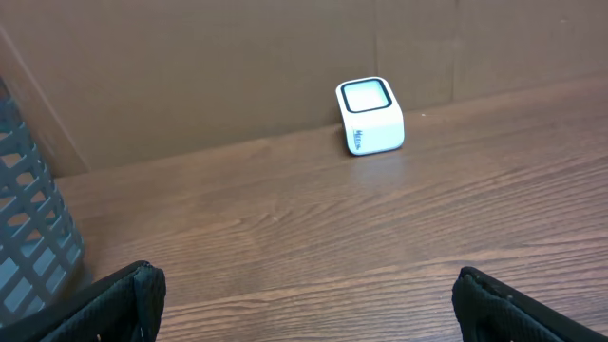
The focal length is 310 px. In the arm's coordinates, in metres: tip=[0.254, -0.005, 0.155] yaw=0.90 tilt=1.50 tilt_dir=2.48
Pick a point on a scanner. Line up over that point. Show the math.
Scanner: pixel (370, 117)
Going straight down, the gripper lands: below the image
Gap right in the image ≈ 0.086 m
Gap up in the image ≈ 0.384 m
Image right, in the arm's axes = (cos(yaw), sin(yaw)) = (cos(0.90), sin(0.90)) = (0.622, 0.783)
Image up, in the arm's axes = (-sin(yaw), cos(yaw)) = (-0.783, 0.622)
Move = gap right × image right + gap up × image up = 0.086 × (0.622, 0.783) + 0.384 × (-0.783, 0.622) = (-0.247, 0.306) m
Target = tip + move = (0.254, -0.005) + (-0.247, 0.306) = (0.007, 0.301) m
Length of the move = √((-0.247)² + 0.306²) = 0.393 m
Lined up already (within 0.02 m)? 0.393 ≥ 0.02, so no
